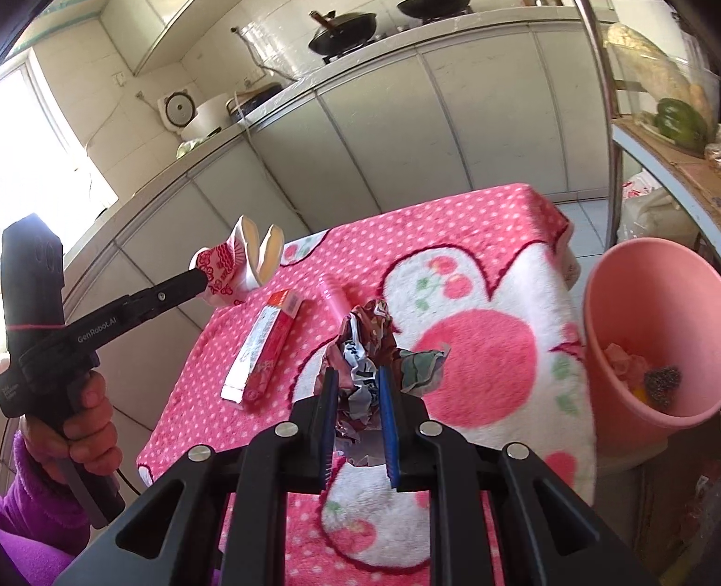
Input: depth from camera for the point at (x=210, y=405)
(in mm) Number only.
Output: 317
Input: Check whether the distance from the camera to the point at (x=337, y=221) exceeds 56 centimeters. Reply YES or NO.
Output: YES
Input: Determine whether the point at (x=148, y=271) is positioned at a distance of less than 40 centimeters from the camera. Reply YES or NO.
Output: NO
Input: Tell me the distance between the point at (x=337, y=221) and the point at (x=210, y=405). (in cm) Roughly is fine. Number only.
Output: 110
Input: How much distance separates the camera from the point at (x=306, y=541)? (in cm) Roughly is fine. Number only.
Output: 15
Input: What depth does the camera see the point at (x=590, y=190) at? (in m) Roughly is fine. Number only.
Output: 0.81
